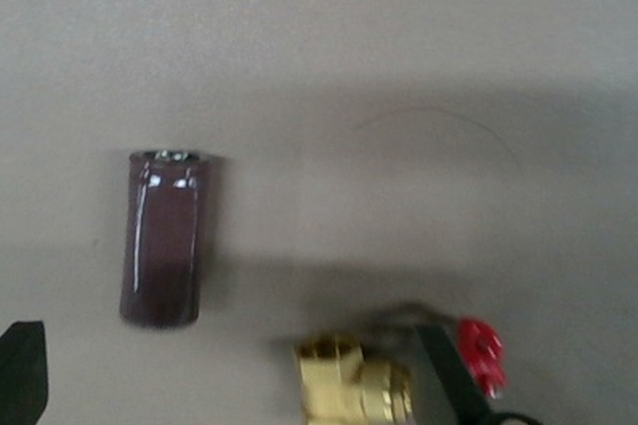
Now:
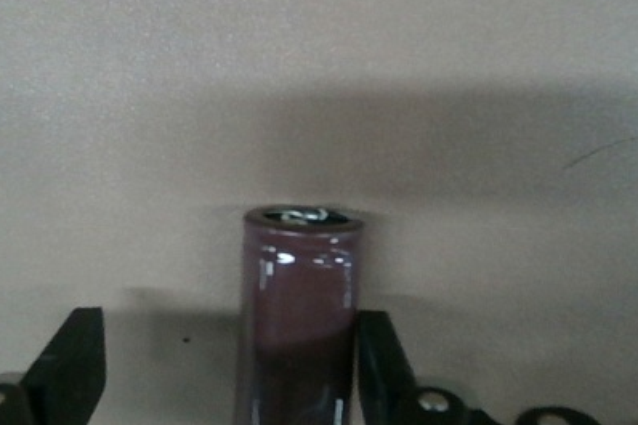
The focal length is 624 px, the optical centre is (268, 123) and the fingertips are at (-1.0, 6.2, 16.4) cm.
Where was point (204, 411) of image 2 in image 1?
[104, 288]
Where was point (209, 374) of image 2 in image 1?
[109, 264]
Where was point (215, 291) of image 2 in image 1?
[115, 208]
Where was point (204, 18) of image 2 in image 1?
[111, 17]
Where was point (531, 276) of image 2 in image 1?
[328, 203]
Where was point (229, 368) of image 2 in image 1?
[121, 258]
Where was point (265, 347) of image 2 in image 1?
[140, 242]
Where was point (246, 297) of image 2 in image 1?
[130, 210]
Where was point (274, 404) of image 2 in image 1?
[148, 279]
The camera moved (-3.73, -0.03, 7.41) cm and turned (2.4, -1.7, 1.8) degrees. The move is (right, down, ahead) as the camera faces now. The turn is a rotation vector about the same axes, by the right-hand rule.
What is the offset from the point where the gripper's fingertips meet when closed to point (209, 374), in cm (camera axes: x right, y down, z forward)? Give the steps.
Same point in image 1: (109, 264)
Lens distortion: small
Without the rotation = (109, 264) rotated by (-2.4, 1.7, -1.8) degrees = (132, 295)
Parallax in y = 295 - 374 = -79 px
Pixels from centre = 295 - 123 = 172 px
Depth = (focal length * move down - pixels from centre * move ahead) / parallax = (624 * (-0.03) - 172 * 7.41) / (-79) = (-18.72 - 1274.52) / (-79) = -1293.24 / (-79) = 16.4 cm
Right of the camera = (x - centre x) * depth / focal length = (209 - 268) * 16.4 / 624 = -1.6 cm
Down from the camera = (y - centre y) * depth / focal length = (374 - 123) * 16.4 / 624 = 6.6 cm
Offset = (right, down, depth) - fingertips = (-1.6, 6.6, 16.4) - (-1.0, 6.2, 16.4) = (-0.6, 0.4, 0.0) cm
If I closed now, would that point be between the fingertips? yes
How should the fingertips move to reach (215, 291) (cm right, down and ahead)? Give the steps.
Same point in image 1: (115, 208)
Lens distortion: small
Without the rotation = (115, 208) rotated by (-2.4, 1.7, -1.8) degrees = (137, 239)
Parallax in x = 137 - 215 = -78 px
Pixels from centre = 137 - 268 = -131 px
Depth = (focal length * move right - pixels from centre * move ahead) / parallax = (624 * (-3.73) - (-131) * 7.41) / (-78) = (-2327.52 - (-970.71)) / (-78) = -1356.81 / (-78) = 17.4 cm
Right of the camera = (x - centre x) * depth / focal length = (215 - 268) * 17.4 / 624 = -1.5 cm
Down from the camera = (y - centre y) * depth / focal length = (291 - 123) * 17.4 / 624 = 4.7 cm
Offset = (right, down, depth) - fingertips = (-1.5, 4.7, 17.4) - (-1.0, 6.2, 16.4) = (-0.5, -1.5, 1.0) cm
If I closed now, would that point be between the fingertips? maybe
